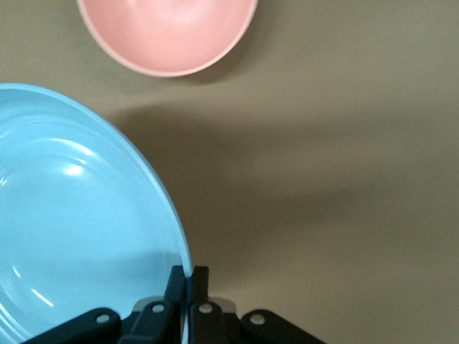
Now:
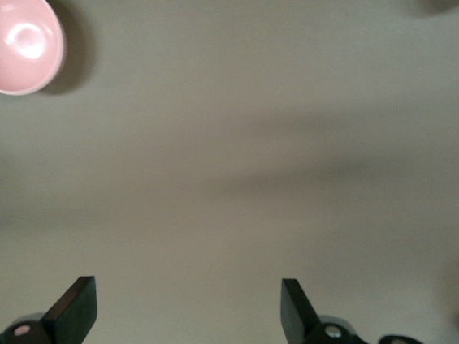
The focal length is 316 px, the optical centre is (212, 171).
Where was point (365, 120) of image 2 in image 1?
out of view
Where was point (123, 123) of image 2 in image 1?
[305, 127]
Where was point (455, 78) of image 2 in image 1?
out of view
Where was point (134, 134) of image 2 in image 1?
[320, 143]
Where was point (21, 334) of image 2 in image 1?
on the gripper
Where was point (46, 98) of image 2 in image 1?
[191, 88]
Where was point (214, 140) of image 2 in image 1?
[445, 153]
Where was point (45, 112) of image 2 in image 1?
[186, 109]
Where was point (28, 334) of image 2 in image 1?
on the gripper
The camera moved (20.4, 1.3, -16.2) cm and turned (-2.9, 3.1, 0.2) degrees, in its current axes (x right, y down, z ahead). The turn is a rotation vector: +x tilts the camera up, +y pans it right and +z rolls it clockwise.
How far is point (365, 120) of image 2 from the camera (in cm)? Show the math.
Match in image 1: out of view, so can't triangulate
Depth ≈ 47.2 cm
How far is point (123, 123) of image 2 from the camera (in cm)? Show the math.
Match in image 1: (305, 127)
Lens distortion: small
Corrected for the turn = (305, 127) rotated by (2.9, -3.1, -0.2) degrees = (287, 111)
Shift in x = 287 − 123 = 164 px
Pixels from centre = 287 − 212 = 75 px
Depth = (focal length × move right − pixels from centre × move ahead) / shift = (316 × 20.4 − 75 × (-16.2)) / 164 = (6446.4 − (-1215)) / 164 = 7661.4 / 164 = 46.7 cm
